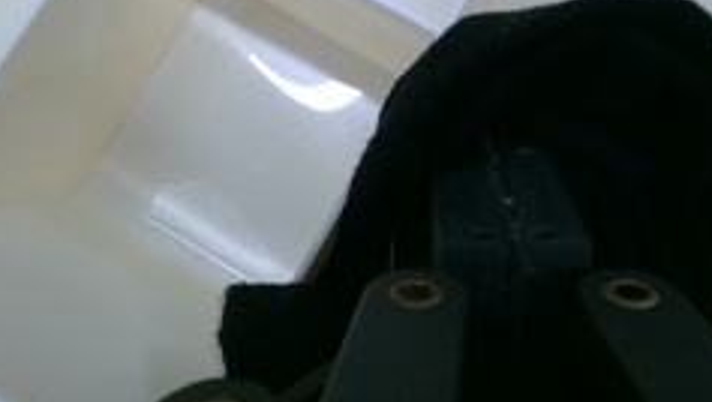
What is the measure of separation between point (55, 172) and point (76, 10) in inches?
1.52

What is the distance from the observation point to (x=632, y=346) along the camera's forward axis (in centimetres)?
6.2

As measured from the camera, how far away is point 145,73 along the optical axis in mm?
151

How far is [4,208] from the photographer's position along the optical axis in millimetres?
130

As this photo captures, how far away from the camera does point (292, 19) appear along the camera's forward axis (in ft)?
0.49

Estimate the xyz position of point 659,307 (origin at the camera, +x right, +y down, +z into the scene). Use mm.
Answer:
(32, 11, 67)

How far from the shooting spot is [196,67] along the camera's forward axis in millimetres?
152

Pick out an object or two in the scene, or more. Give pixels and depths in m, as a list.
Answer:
- box (46, 73): 0.117 m

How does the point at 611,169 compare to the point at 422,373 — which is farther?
the point at 611,169

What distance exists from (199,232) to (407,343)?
96mm

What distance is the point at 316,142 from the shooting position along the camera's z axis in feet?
0.49

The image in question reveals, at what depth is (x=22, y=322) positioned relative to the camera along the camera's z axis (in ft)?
0.31

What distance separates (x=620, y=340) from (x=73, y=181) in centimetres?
12.3

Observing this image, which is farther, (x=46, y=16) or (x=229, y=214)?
(x=229, y=214)

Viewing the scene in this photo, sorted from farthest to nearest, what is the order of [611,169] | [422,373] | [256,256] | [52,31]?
1. [256,256]
2. [52,31]
3. [611,169]
4. [422,373]

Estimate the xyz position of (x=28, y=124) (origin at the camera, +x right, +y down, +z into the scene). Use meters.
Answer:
(-0.058, -0.014, 0.121)

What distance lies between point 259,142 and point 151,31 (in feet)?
0.11

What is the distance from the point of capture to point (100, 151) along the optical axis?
15.2 centimetres
